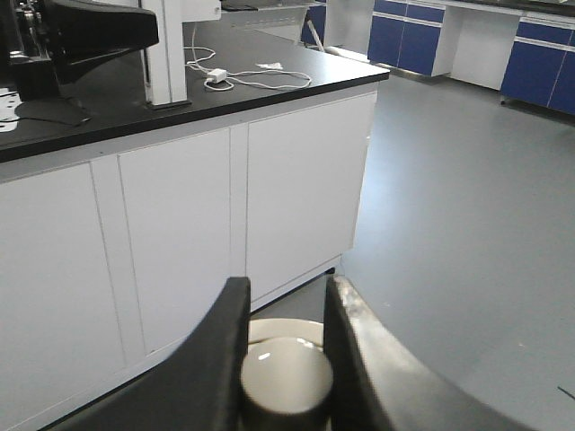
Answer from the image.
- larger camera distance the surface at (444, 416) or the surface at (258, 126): the surface at (258, 126)
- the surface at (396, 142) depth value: 2.98m
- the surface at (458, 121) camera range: 3.39m
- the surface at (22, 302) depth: 1.00m
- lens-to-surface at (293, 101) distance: 1.20m
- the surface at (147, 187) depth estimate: 1.10m
